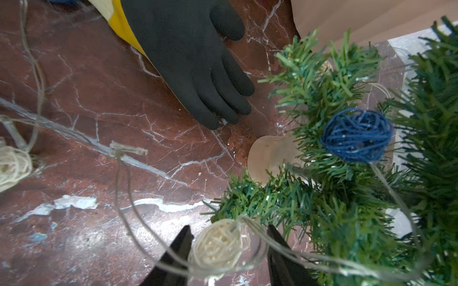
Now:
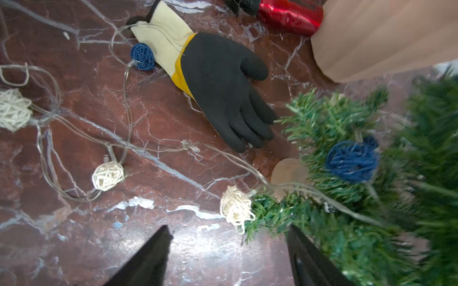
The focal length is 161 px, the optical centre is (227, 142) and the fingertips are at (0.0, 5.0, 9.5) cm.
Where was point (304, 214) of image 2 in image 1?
[293, 200]
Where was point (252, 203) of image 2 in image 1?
[231, 192]
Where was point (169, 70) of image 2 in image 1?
[105, 11]
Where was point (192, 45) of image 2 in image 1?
out of view
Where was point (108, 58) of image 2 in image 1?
out of view
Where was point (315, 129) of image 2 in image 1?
[311, 92]
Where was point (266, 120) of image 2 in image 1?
[243, 91]
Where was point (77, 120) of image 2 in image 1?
out of view
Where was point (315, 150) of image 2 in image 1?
[310, 120]
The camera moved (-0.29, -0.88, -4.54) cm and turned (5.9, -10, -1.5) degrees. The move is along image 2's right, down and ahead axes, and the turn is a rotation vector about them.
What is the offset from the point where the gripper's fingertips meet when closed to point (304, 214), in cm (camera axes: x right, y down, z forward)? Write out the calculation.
Same point in image 1: (293, 200)
Lens distortion: small
Corrected for the turn = (293, 200) rotated by (-5.9, 10, 1.5) degrees = (331, 229)
Parallax in x = 331 − 304 = 27 px
Pixels from centre = 331 − 227 = 104 px
Depth = (focal length × move right − pixels from centre × move ahead) ÷ parallax = (161 × (-0.29) − 104 × (-4.54)) ÷ 27 = (-46.69 − (-472.16)) ÷ 27 = 425.47 ÷ 27 = 15.8 cm
Right of the camera ≈ 7.5 cm
Down from the camera ≈ 6.6 cm
Offset = (right, down, depth) − fingertips = (7.5, 6.6, 15.8) − (0.0, 5.0, 9.5) = (7.5, 1.6, 6.3) cm
Is that point where the fingertips would close? no
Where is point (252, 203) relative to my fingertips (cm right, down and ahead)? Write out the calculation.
Same point in image 1: (231, 192)
Lens distortion: small, but non-square pixels can throw off triangulation
Estimated depth ≈ 15.2 cm
Right of the camera ≈ 2.4 cm
Down from the camera ≈ 5.4 cm
Offset = (right, down, depth) − fingertips = (2.4, 5.4, 15.2) − (0.0, 5.0, 9.5) = (2.4, 0.4, 5.7) cm
Is that point where the fingertips would close? no
